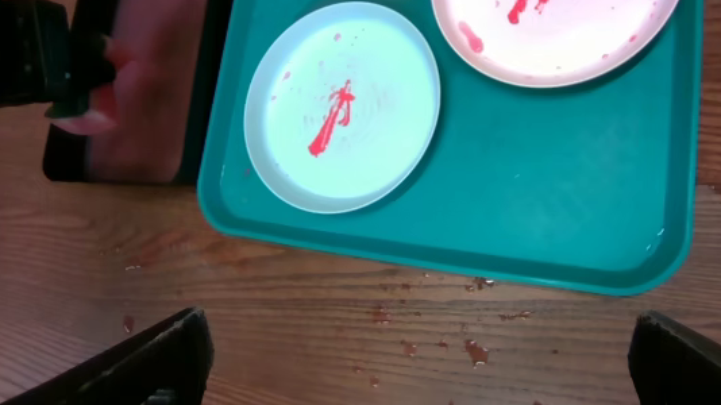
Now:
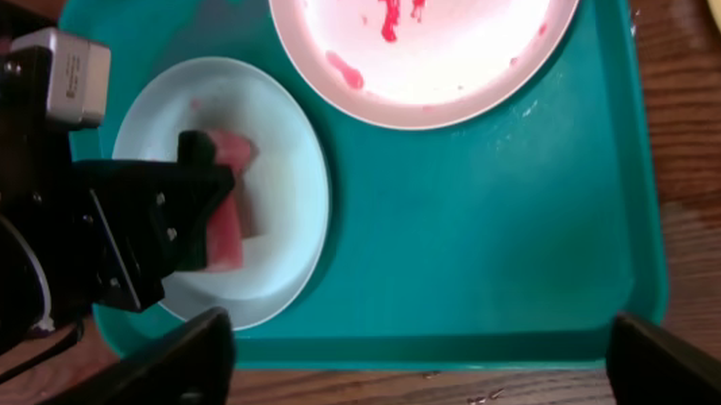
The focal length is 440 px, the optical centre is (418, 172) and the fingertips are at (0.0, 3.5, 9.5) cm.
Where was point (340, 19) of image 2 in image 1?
out of view
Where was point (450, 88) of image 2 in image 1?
[550, 66]
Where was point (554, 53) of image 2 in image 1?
[637, 55]
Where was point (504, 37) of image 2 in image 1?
[601, 37]
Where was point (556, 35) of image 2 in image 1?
[642, 43]
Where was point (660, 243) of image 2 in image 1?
[691, 216]
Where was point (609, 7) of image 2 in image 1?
[687, 35]
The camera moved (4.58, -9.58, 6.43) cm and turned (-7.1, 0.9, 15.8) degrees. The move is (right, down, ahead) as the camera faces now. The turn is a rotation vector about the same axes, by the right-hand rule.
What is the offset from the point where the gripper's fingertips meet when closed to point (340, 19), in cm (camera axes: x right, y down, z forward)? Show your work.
Same point in image 1: out of view, so can't triangulate
Depth by eye ≈ 27.2 cm
Right of the camera = (x - centre x) × depth / focal length = (340 - 418) × 27.2 / 440 = -4.8 cm
Down from the camera = (y - centre y) × depth / focal length = (19 - 172) × 27.2 / 440 = -9.5 cm
Offset = (right, down, depth) - fingertips = (-4.8, -9.5, 27.2) - (0.0, 3.5, 9.5) = (-4.8, -13.0, 17.7) cm
Between the fingers? no
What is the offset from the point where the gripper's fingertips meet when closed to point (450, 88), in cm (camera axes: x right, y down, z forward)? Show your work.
Same point in image 1: (550, 66)
Lens distortion: small
With the camera's turn undone = (550, 66) rotated by (7.1, -0.9, -15.8) degrees = (505, -25)
Disparity in y = -25 - 88 = -113 px
Pixels from centre = -25 - 172 = -197 px
Depth = (focal length × move down - pixels from centre × move ahead) / disparity = (440 × (-9.58) - (-197) × 6.43) / (-113) = (-4215.2 - (-1266.71)) / (-113) = -2948.49 / (-113) = 26.1 cm
Right of the camera = (x - centre x) × depth / focal length = (450 - 418) × 26.1 / 440 = 1.9 cm
Down from the camera = (y - centre y) × depth / focal length = (88 - 172) × 26.1 / 440 = -5.0 cm
Offset = (right, down, depth) - fingertips = (1.9, -5.0, 26.1) - (0.0, 3.5, 9.5) = (1.9, -8.5, 16.6) cm
Between the fingers? no
